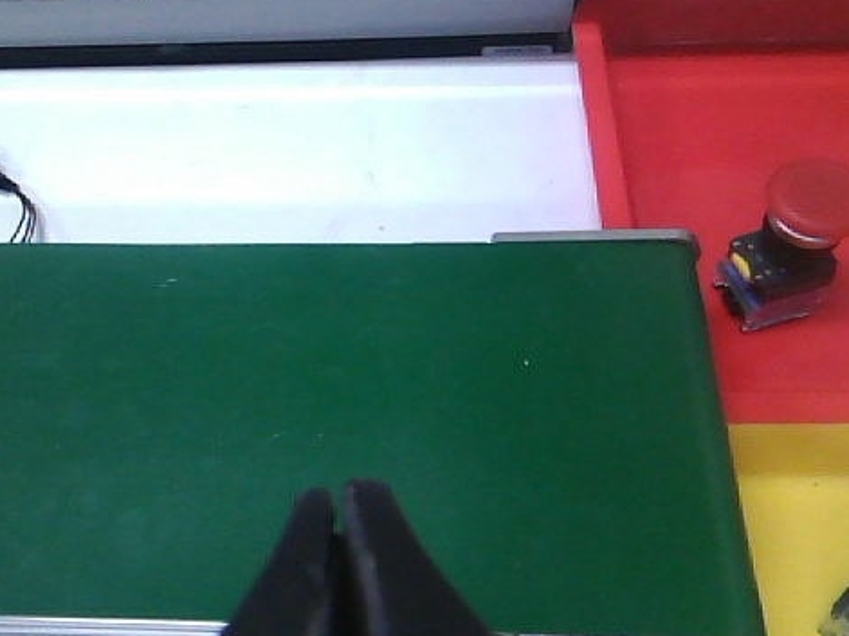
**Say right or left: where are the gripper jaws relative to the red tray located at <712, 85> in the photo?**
Left

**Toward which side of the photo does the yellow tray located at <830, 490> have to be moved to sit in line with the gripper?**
Left

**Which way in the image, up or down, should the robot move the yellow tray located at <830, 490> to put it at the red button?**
Up

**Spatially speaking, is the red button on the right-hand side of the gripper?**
Yes

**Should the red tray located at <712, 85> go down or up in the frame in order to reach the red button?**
Down

